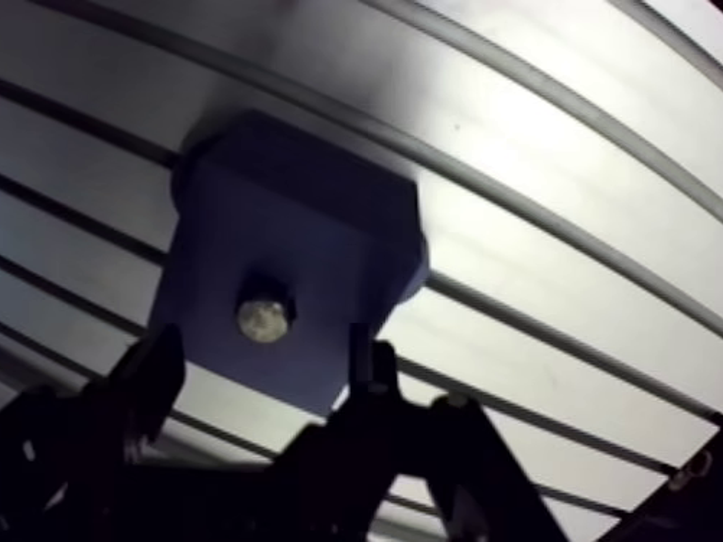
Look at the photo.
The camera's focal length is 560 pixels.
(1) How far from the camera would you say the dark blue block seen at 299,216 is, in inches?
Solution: Looks like 6.4 inches.
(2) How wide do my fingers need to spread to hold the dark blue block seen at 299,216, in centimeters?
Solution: 7.3 centimeters
